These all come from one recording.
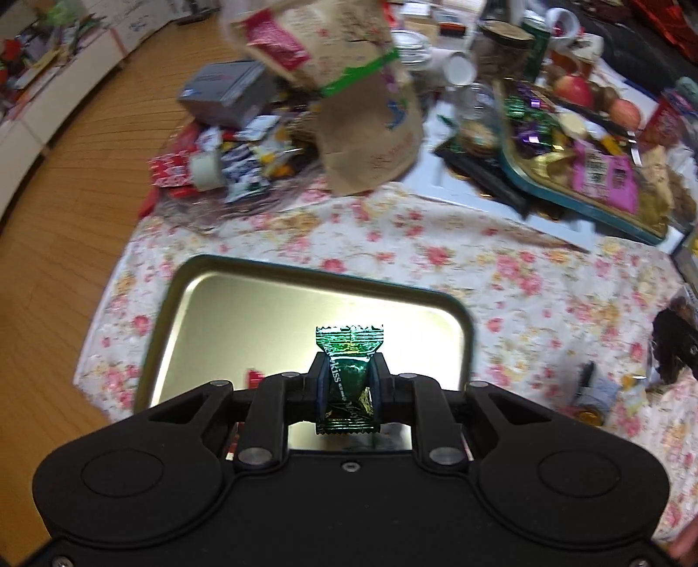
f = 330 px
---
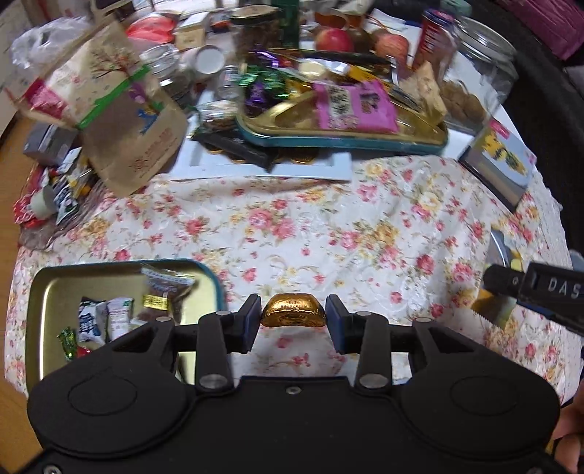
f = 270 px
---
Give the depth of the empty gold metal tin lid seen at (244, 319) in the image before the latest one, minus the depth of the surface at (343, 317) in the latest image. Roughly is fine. 21 centimetres
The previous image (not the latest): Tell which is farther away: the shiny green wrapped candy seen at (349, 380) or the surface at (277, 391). The shiny green wrapped candy seen at (349, 380)
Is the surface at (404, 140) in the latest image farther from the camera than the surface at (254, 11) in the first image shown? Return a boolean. True
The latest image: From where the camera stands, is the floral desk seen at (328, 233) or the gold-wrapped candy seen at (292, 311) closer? The gold-wrapped candy
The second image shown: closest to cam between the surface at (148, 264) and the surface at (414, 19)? The surface at (148, 264)
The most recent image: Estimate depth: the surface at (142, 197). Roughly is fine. Approximately 31 centimetres
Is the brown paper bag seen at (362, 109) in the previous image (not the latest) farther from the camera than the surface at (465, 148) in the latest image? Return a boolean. False
